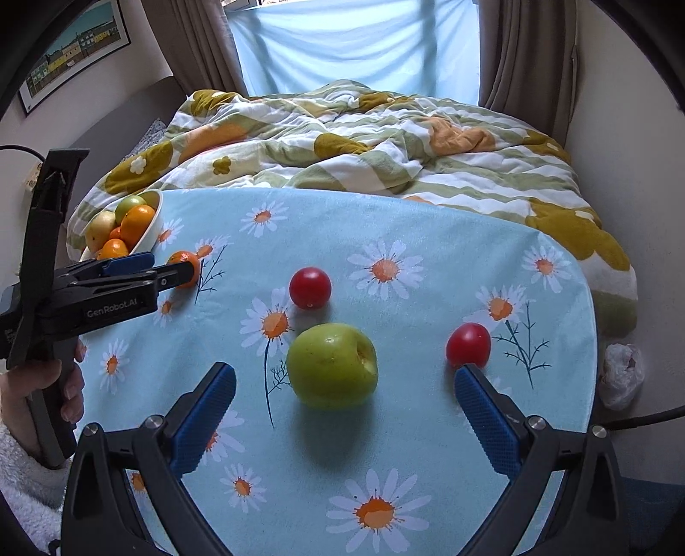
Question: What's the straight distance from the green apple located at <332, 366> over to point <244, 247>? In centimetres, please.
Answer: approximately 17 cm

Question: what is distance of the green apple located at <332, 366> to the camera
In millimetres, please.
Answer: approximately 128 mm

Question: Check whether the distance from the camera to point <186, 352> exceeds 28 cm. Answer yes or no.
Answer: no

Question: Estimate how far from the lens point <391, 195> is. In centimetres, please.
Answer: approximately 54 cm

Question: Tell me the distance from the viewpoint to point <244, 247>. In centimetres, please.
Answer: approximately 25 cm

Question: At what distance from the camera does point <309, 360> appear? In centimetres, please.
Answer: approximately 13 cm

